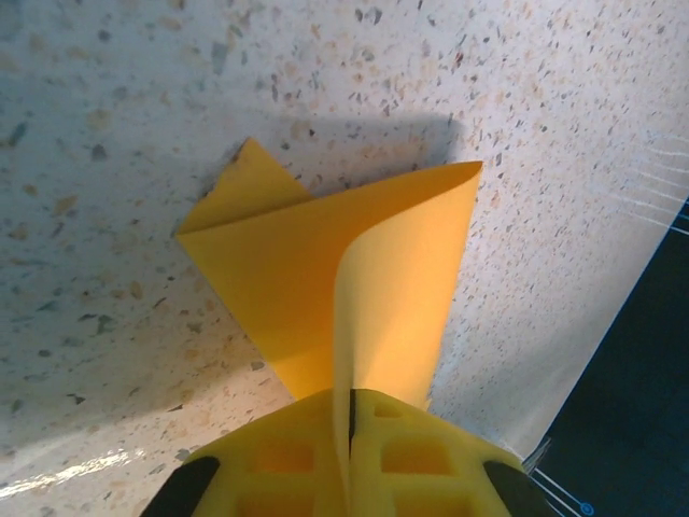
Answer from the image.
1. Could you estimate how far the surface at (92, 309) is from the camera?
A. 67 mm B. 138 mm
A
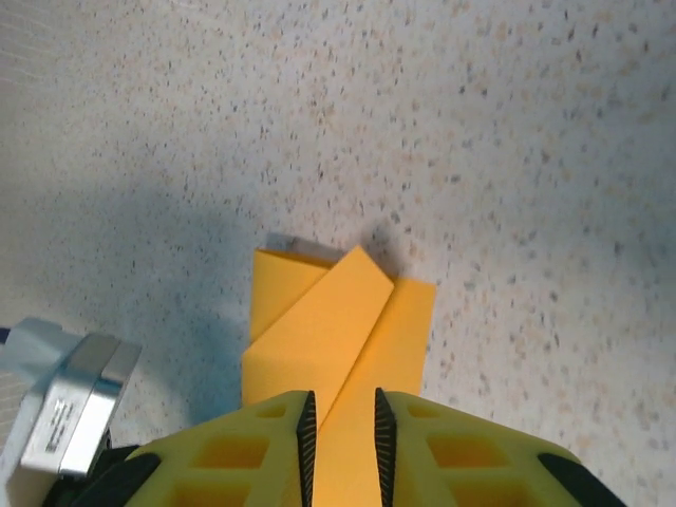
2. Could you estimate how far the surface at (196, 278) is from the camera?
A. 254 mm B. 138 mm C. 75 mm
A
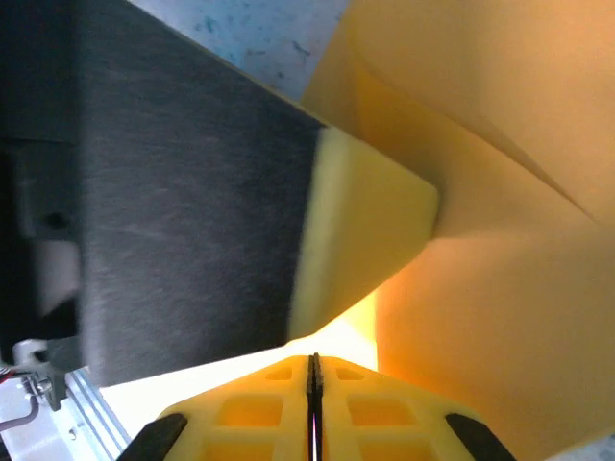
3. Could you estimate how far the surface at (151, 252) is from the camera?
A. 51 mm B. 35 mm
A
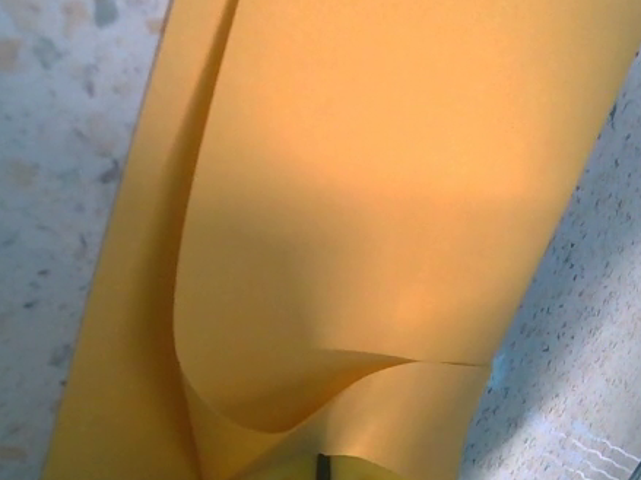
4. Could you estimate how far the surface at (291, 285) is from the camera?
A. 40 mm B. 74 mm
B
